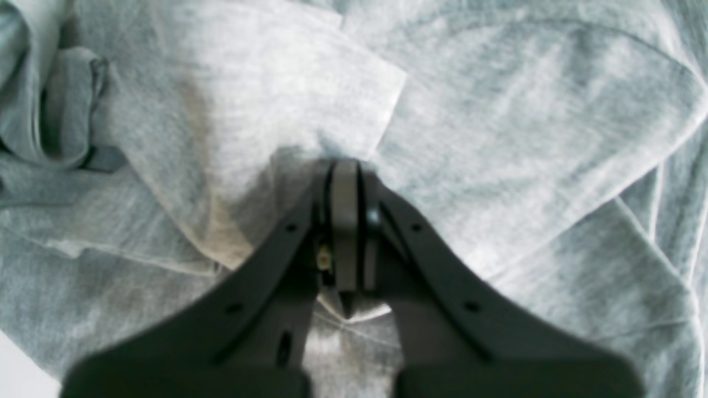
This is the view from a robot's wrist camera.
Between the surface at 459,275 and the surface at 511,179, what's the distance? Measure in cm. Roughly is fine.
7
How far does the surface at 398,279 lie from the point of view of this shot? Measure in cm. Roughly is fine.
8
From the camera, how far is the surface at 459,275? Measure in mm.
67
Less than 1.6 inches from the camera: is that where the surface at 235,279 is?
Nope
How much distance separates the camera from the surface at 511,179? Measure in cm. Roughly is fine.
12
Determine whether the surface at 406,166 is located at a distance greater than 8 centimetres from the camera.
Yep
